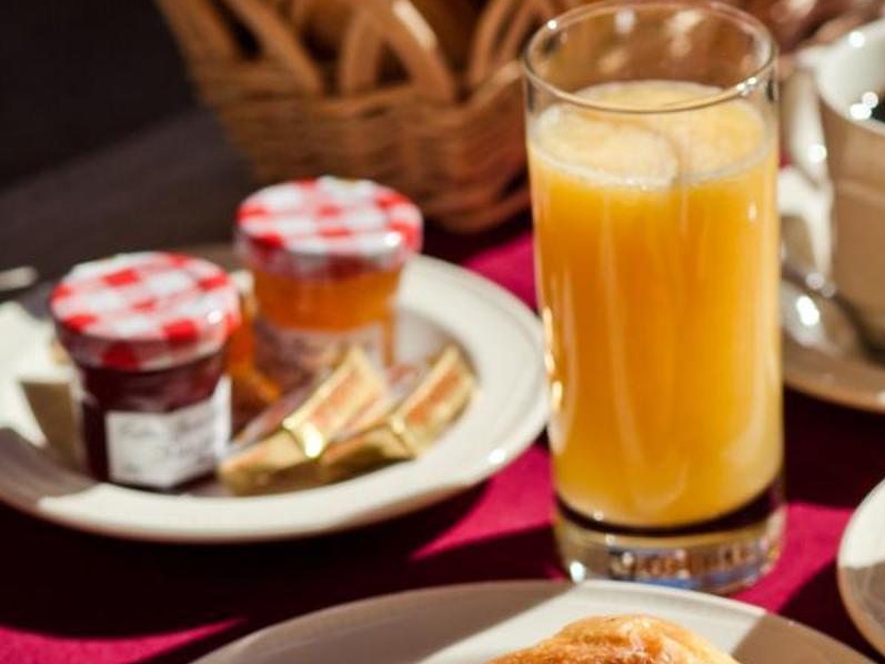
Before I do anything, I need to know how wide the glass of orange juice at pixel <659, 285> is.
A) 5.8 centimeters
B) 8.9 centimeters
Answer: A
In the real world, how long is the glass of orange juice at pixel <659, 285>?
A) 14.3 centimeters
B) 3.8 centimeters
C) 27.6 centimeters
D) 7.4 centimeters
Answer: A
